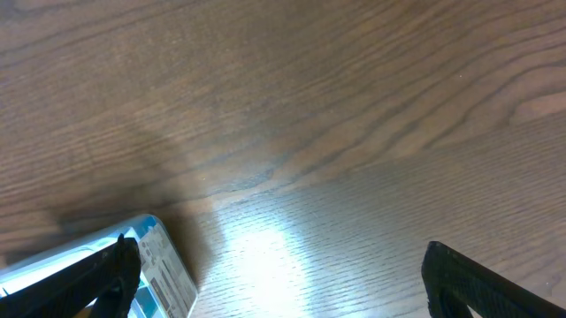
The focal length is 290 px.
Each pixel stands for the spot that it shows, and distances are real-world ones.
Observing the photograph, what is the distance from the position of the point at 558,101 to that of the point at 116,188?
0.421 metres

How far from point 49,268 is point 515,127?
41.5cm

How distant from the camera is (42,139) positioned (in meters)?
0.285

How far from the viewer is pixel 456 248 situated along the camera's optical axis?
0.282 m

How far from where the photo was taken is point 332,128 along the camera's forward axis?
0.266 metres

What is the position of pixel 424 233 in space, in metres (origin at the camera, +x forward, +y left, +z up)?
(0.281, -0.141, -0.075)

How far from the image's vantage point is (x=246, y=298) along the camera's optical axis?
307 millimetres

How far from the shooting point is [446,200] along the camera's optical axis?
27.3 cm

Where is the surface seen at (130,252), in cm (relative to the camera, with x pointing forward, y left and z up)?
(9.0, 4.7, -3.0)

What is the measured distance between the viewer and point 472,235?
0.912 ft

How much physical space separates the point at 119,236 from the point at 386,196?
233 mm

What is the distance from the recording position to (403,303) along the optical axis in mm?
297

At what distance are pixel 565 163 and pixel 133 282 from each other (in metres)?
0.351

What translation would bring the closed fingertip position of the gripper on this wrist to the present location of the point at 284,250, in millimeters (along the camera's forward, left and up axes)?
(198, -4, -60)

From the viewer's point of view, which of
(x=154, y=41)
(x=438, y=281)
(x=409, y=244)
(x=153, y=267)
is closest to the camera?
(x=438, y=281)

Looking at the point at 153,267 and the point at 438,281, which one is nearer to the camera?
the point at 438,281

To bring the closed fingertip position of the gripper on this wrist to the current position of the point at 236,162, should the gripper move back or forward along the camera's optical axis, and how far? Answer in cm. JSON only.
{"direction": "forward", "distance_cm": 18.3}

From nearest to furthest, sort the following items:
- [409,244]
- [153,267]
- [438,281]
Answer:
[438,281] → [153,267] → [409,244]

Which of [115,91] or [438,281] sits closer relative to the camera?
[438,281]

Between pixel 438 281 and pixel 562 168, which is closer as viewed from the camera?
pixel 438 281

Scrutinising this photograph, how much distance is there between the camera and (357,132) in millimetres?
265

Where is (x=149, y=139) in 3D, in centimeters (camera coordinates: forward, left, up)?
(27.9, 12.7, 1.8)

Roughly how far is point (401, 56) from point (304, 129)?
0.106 m

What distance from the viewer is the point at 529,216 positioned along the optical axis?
27.1 cm

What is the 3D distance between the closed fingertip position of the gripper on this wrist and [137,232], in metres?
0.182

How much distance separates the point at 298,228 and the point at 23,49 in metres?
0.313

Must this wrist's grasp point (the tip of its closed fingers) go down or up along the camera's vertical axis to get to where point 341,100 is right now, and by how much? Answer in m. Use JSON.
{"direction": "up", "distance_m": 0.087}
